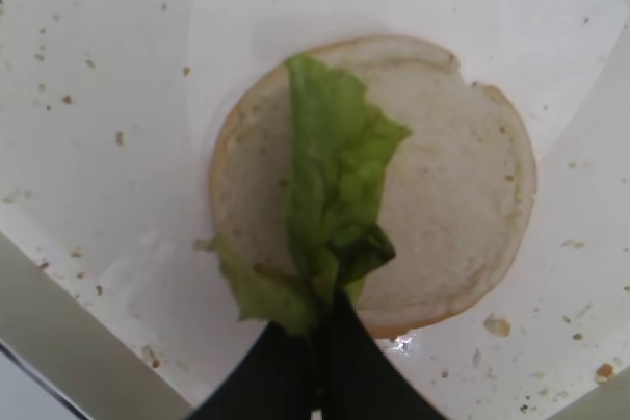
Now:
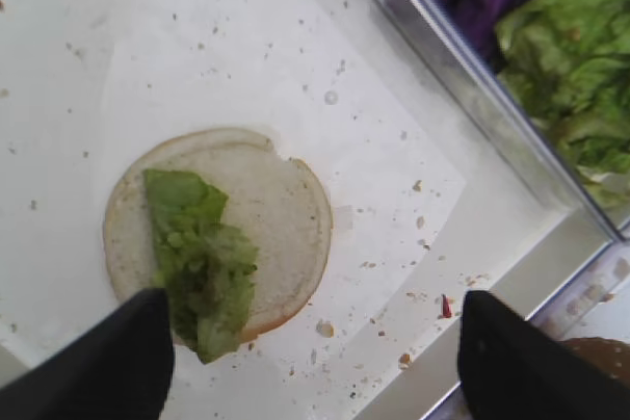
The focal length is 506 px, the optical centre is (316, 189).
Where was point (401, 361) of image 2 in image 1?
[600, 373]
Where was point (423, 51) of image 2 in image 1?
out of view
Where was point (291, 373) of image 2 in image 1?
[444, 375]
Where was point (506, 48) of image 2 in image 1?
out of view
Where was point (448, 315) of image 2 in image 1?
out of view
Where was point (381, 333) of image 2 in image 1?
[576, 335]
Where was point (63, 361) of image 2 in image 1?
on the gripper
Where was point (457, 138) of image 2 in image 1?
out of view
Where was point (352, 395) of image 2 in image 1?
[524, 408]
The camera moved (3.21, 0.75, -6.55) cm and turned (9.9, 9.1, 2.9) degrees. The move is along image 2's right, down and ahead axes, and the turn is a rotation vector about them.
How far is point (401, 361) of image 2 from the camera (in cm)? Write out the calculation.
Match in image 1: (600, 373)
Lens distortion: small
Corrected for the turn = (600, 373) rotated by (-9.9, -9.1, -2.9) degrees = (530, 448)
Parallax in x = 530 - 401 = 129 px
Pixels from centre = 530 - 316 = 214 px
Depth = (focal length * move right - pixels from centre * move ahead) / parallax = (506 * 3.21 - 214 * (-6.55)) / 129 = (1624.26 - (-1401.7)) / 129 = 3025.96 / 129 = 23.5 cm
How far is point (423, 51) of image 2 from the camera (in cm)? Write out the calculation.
Match in image 1: out of view, so can't triangulate
Depth ~ 21.4 cm
